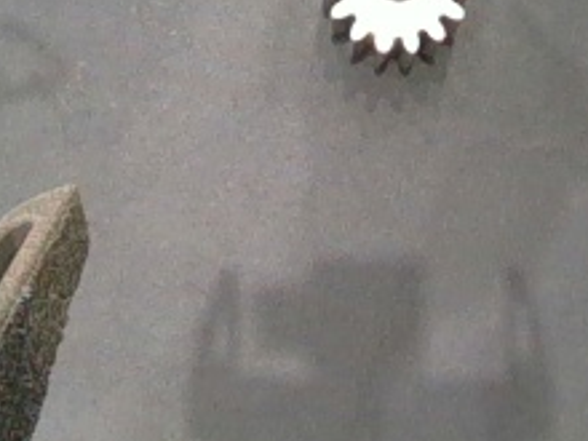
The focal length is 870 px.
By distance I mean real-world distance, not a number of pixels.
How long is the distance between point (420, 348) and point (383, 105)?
9.0 cm

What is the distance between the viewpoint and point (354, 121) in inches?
12.53

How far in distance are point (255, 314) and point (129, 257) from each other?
50 millimetres

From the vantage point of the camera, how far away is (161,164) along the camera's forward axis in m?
0.321

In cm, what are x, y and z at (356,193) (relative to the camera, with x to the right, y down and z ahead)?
(2.3, -1.0, 31.7)

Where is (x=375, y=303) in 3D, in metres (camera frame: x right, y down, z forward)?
(0.030, 0.030, 0.315)

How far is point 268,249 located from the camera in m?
0.318

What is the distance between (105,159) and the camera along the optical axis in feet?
1.055

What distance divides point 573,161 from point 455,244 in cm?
5.3

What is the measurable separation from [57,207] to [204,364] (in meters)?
0.203

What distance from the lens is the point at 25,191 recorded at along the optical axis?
32.2 centimetres

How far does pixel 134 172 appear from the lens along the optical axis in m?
0.321

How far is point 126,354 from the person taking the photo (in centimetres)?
31.8

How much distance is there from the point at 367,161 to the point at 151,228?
0.083 metres

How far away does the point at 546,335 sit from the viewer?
312 mm

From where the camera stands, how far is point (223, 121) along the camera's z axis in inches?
12.61

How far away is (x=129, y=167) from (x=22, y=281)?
21.9cm

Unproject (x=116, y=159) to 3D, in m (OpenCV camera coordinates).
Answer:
(-0.064, -0.022, 0.321)
